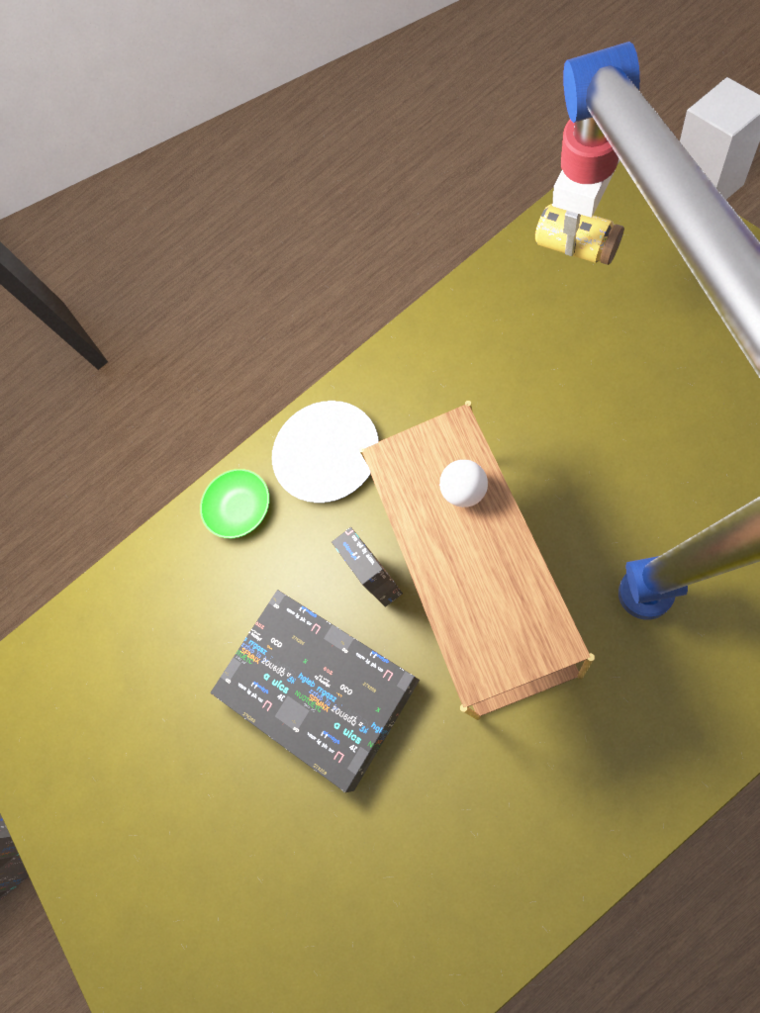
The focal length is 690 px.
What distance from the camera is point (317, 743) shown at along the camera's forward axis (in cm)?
109.8

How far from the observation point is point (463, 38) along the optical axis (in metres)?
2.841

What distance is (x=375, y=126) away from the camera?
278.1 cm

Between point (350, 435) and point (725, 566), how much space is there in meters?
0.803

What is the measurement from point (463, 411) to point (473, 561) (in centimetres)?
23.6

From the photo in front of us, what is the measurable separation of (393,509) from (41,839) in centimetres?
85.8

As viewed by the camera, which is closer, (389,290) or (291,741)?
(291,741)

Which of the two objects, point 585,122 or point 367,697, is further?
point 367,697

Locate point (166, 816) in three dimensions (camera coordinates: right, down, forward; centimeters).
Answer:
(-36.1, 52.5, 116.6)

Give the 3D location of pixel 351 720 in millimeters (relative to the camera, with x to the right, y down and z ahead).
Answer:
(-45, 342, 1099)

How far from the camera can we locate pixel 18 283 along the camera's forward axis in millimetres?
2206

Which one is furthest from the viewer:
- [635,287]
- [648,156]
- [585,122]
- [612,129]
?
[635,287]

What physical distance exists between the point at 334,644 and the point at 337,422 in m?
0.440

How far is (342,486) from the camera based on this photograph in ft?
4.234

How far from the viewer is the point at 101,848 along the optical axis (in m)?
1.172

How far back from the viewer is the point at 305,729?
3.641 ft

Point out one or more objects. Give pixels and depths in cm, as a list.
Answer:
- box (315,690): 112.7 cm

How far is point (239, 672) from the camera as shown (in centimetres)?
116.5
